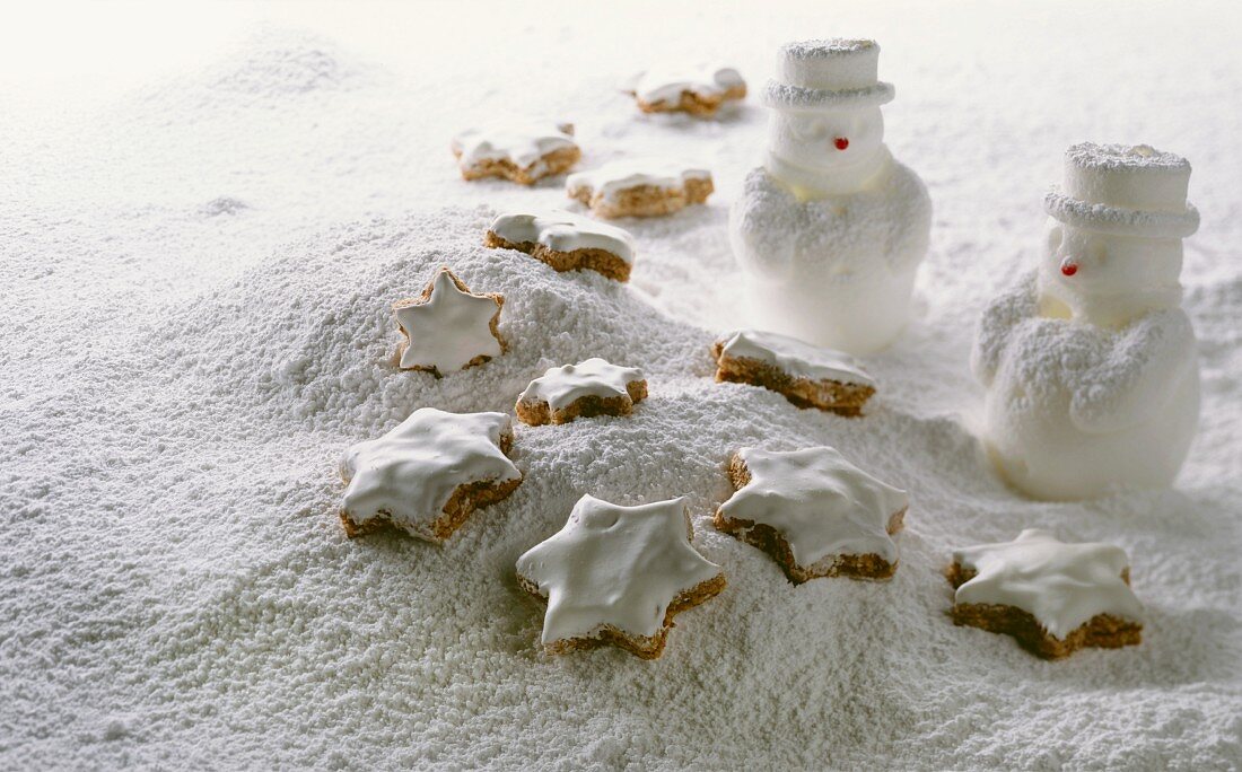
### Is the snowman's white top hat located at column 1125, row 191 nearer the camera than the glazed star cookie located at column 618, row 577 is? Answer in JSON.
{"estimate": false}

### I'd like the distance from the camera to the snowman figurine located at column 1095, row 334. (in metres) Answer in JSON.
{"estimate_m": 0.488}

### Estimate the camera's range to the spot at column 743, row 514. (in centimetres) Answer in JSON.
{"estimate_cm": 43.5}

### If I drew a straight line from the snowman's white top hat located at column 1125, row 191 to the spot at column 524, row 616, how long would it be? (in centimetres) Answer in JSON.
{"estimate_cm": 20.3}

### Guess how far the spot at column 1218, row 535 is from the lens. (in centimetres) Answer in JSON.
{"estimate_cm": 49.5}

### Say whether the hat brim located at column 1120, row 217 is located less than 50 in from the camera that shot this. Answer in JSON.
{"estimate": true}

